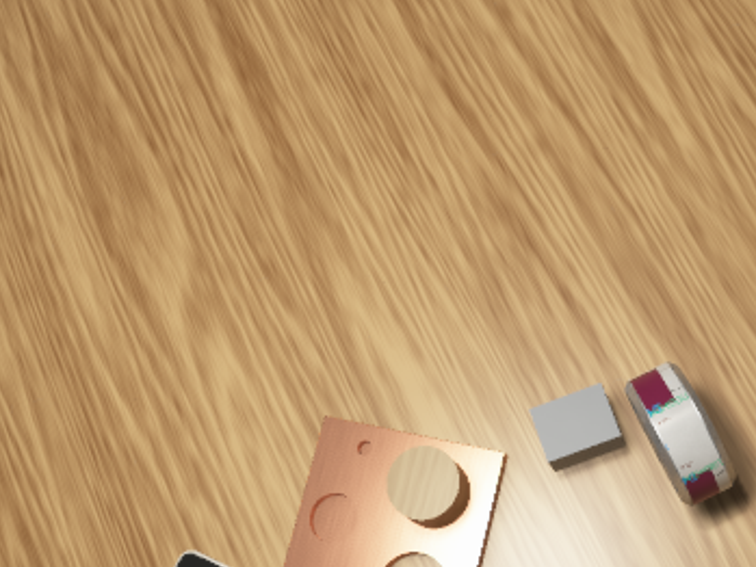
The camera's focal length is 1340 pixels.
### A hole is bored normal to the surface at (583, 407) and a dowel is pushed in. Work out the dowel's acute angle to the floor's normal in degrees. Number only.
0

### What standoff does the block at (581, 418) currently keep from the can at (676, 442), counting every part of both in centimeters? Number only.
1.2

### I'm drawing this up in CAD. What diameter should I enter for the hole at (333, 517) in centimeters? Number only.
3.3

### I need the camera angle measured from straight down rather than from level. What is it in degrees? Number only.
25

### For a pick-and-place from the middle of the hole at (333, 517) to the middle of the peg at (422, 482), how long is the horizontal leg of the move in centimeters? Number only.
7.1

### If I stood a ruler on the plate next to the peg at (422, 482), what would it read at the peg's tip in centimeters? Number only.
3.4

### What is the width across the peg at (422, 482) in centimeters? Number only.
4.8

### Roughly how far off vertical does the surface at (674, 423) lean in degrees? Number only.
86

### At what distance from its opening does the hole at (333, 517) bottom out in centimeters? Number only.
0.8

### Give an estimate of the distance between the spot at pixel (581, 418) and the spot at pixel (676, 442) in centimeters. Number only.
8.6

